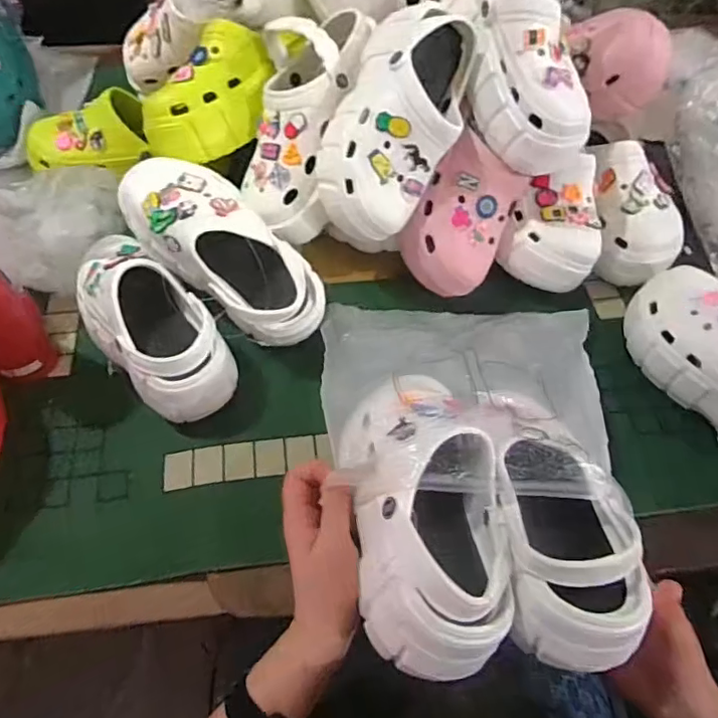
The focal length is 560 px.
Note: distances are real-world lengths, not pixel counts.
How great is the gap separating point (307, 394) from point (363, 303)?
0.159 meters

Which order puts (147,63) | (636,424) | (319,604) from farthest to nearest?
(147,63) → (636,424) → (319,604)

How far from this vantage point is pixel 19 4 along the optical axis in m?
0.941

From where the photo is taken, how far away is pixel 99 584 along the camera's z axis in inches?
20.36

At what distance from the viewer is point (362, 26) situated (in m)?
0.624

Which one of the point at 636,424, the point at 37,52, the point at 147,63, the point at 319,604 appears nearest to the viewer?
the point at 319,604

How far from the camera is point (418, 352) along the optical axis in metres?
0.614

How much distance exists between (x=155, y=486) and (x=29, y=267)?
11.25 inches

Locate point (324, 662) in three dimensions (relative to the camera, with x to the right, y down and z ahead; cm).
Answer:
(-2.4, 21.4, 39.2)

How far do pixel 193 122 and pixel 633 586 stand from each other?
605mm

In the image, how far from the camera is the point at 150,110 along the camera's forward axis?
0.621 m

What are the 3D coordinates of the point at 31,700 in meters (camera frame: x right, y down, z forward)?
(-0.602, 0.628, 1.021)

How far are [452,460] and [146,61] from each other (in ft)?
2.135

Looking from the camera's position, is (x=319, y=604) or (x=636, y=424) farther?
(x=636, y=424)

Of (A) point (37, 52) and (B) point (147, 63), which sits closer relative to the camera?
(B) point (147, 63)

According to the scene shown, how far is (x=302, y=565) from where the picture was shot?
1.352 feet

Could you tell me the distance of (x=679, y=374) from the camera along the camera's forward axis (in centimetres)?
59.6

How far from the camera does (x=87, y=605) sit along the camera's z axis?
50.6 centimetres

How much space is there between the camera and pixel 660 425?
24.12 inches

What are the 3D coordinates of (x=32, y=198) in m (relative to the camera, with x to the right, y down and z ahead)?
(-0.345, -0.169, 0.588)

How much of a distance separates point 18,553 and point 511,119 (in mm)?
641

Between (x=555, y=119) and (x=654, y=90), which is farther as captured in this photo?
(x=654, y=90)

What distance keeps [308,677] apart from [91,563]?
25.4cm
